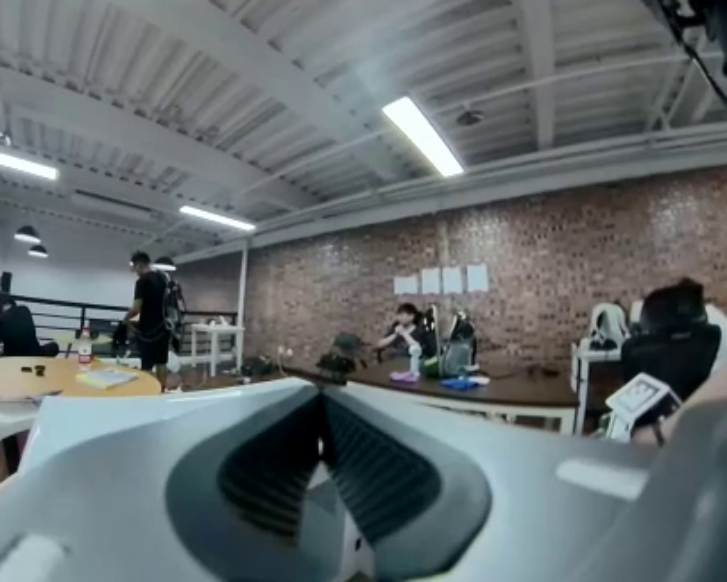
Quick one: depth of the surface at <545, 267>?
1: 5.56 m
2: 2.77 m
3: 11.17 m
=> 2
Quick one: depth of the surface at <167, 90>?
1: 2.20 m
2: 1.56 m
3: 1.10 m
4: 3.10 m
=> 2
Quick one: depth of the surface at <124, 269>?
1: 2.43 m
2: 3.77 m
3: 9.08 m
4: 5.85 m
=> 2
Quick one: depth of the surface at <502, 339>?
1: 1.93 m
2: 2.96 m
=> 2
